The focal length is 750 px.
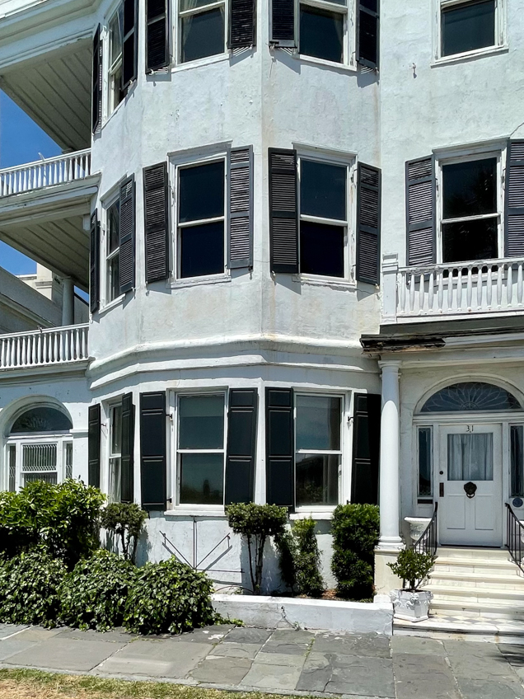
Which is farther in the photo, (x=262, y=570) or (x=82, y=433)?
(x=82, y=433)

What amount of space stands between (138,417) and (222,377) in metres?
1.67

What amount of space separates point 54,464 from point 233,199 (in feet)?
23.1

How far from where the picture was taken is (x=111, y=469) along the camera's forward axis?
45.4ft

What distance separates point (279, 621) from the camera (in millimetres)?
10342

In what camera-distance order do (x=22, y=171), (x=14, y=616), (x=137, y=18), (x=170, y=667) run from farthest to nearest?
1. (x=22, y=171)
2. (x=137, y=18)
3. (x=14, y=616)
4. (x=170, y=667)

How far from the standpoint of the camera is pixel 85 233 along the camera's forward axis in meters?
17.6

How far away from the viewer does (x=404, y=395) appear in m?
12.4

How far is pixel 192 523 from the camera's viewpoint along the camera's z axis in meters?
11.9

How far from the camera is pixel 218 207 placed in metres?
12.4

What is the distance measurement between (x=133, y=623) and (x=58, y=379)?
6.37m

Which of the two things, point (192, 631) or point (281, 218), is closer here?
point (192, 631)

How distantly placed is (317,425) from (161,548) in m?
3.16

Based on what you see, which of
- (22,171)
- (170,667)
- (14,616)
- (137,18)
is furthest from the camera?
(22,171)

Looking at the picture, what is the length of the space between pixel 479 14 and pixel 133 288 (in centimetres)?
764

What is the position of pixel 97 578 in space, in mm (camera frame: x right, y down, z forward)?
(-2375, 3286, 10897)

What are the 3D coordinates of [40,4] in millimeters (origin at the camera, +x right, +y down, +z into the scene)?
(-4732, -7376, 15420)

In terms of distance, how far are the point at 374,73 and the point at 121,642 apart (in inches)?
392

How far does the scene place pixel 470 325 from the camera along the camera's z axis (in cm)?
1144

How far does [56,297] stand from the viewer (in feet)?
96.0

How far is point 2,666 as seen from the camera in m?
8.65

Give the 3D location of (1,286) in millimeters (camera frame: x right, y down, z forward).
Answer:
(-9033, -2181, 25449)

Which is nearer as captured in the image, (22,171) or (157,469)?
(157,469)
